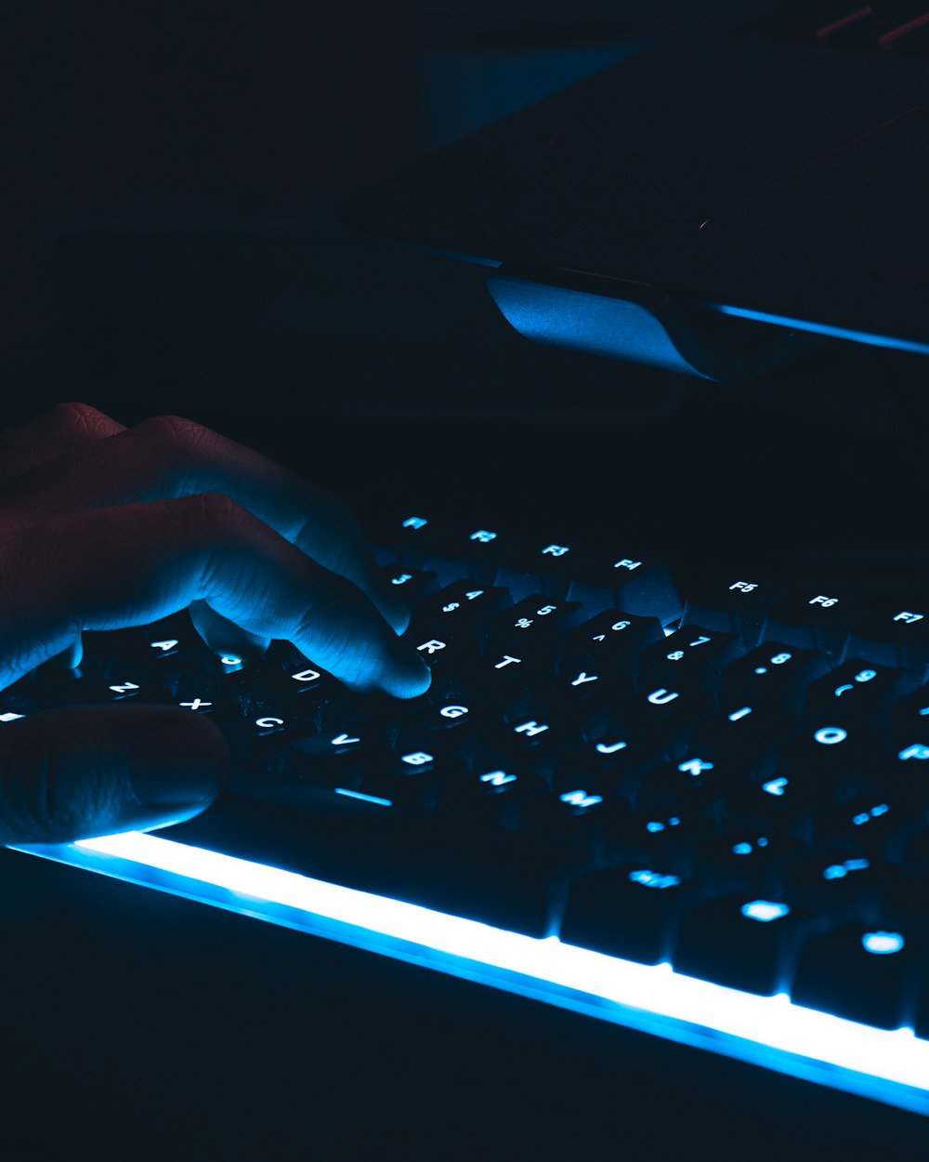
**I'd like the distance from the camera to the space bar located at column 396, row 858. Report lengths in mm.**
About 472 millimetres.

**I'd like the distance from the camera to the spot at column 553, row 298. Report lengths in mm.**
About 556 millimetres.

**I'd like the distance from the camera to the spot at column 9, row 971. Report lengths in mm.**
About 492 millimetres.

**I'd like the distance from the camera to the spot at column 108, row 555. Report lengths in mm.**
About 516 millimetres.

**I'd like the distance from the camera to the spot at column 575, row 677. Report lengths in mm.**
About 517 millimetres.

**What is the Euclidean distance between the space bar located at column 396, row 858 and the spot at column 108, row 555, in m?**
About 0.103 metres.

